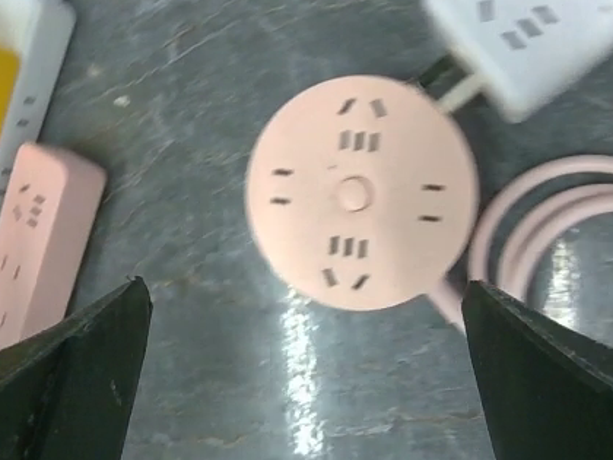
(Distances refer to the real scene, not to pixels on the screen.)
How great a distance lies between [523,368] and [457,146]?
13.5cm

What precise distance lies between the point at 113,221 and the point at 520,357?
256 millimetres

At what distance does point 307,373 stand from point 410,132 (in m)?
0.131

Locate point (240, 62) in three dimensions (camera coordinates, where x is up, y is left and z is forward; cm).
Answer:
(8.4, 3.3, 28.5)

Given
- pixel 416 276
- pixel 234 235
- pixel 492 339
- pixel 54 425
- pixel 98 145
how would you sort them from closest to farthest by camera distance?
pixel 54 425 < pixel 492 339 < pixel 416 276 < pixel 234 235 < pixel 98 145

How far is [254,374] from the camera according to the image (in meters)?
0.296

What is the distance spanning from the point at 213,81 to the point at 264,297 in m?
0.113

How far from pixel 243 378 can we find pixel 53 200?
0.435 ft

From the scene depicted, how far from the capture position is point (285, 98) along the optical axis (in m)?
0.279

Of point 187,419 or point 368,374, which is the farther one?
point 187,419

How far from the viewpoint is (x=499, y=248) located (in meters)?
0.252

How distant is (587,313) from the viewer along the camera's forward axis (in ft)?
0.799

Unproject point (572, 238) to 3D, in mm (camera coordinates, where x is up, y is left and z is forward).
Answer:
(-4, -115, 243)

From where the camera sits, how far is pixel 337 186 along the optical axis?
244 mm

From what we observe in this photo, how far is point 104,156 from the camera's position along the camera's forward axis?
31.5 centimetres

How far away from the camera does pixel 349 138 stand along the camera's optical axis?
241 millimetres

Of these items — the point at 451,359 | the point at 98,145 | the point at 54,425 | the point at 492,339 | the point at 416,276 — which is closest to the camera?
the point at 54,425

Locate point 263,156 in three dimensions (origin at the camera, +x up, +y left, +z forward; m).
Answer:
(0.032, 0.019, 0.254)

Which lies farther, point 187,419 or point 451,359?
point 187,419

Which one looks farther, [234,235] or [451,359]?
[234,235]

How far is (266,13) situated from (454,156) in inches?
4.80

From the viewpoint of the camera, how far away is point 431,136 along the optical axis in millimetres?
230

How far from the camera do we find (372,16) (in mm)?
263
